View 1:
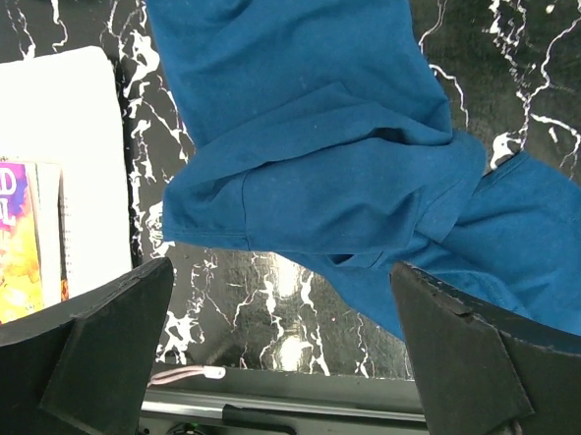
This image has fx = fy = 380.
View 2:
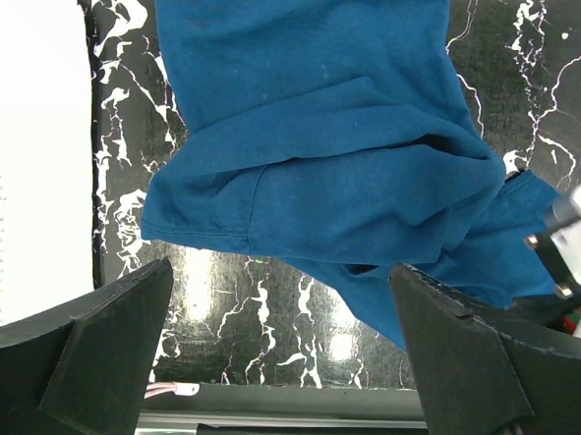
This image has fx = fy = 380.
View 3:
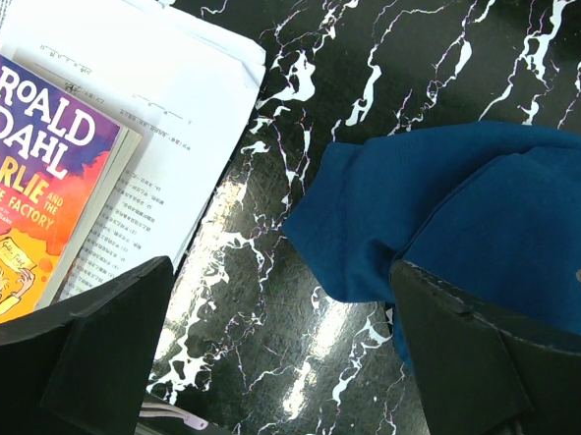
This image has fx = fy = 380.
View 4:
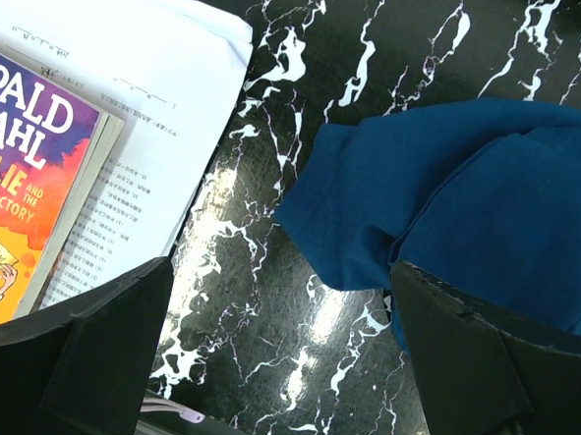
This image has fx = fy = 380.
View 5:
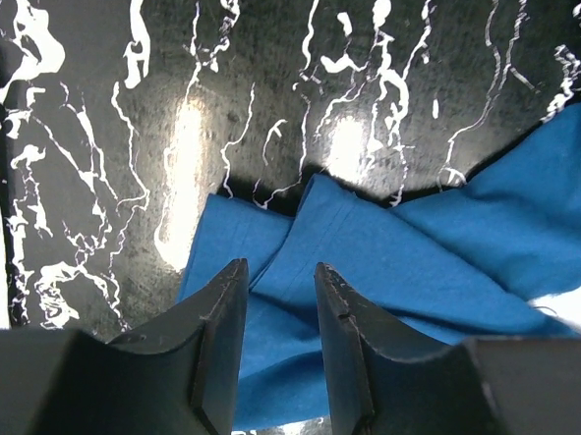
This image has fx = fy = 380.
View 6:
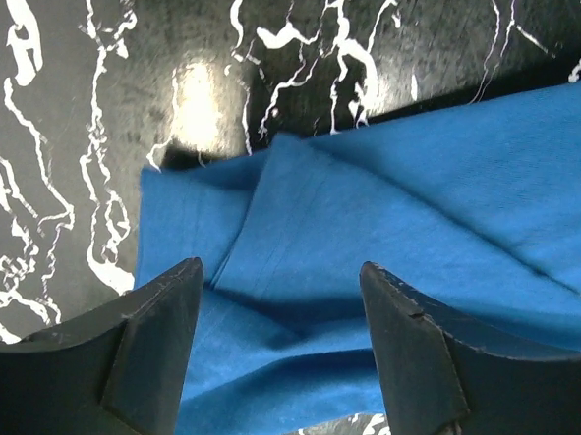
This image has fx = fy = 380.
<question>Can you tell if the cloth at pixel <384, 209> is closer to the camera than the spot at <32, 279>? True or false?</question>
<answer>True.</answer>
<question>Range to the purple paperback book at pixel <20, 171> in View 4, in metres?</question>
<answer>0.263m.</answer>
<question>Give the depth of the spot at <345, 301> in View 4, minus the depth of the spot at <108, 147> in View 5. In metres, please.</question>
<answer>0.084m.</answer>
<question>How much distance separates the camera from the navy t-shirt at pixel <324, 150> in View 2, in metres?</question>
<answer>0.235m.</answer>
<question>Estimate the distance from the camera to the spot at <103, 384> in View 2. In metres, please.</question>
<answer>0.094m.</answer>
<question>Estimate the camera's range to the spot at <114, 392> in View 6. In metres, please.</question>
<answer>0.075m.</answer>
